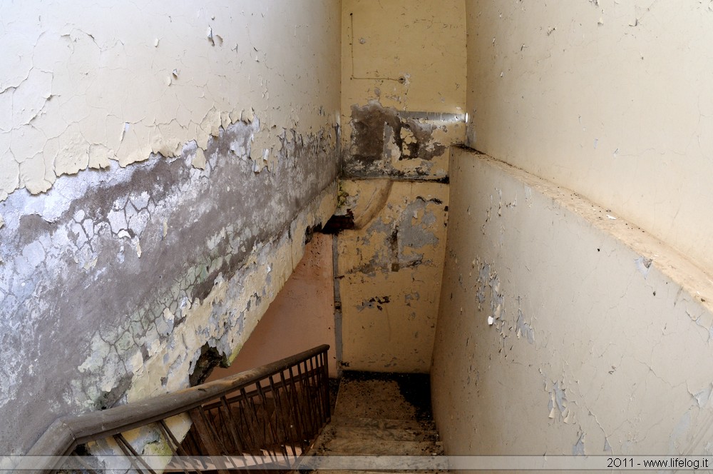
[request] For this image, determine the depth of the concrete stair step at [376, 447]. Use metres.
[reply] 4.01
[request] What distance is the spot at pixel [334, 270] from the camera at, in metres?
[reply] 5.26
[request] Please tell me the depth of the spot at pixel [45, 100] as seen from the camera. Use metres.
[reply] 1.71
[request] Tell me the distance from the viewpoint to the spot at pixel [365, 280]. Use metres.
[reply] 5.30
[request] Determine the distance from the concrete stair step at [376, 447] to the spot at pixel [365, 280]. Use metres.
[reply] 1.72
[request] Distance of the spot at pixel [674, 76] from the lens, in metres?
[reply] 1.94
